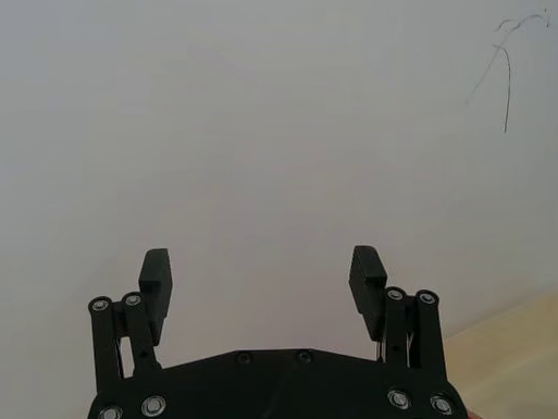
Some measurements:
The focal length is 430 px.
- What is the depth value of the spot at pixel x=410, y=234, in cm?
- 50.3 centimeters
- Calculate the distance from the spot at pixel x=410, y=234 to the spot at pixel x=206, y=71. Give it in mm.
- 300 millimeters
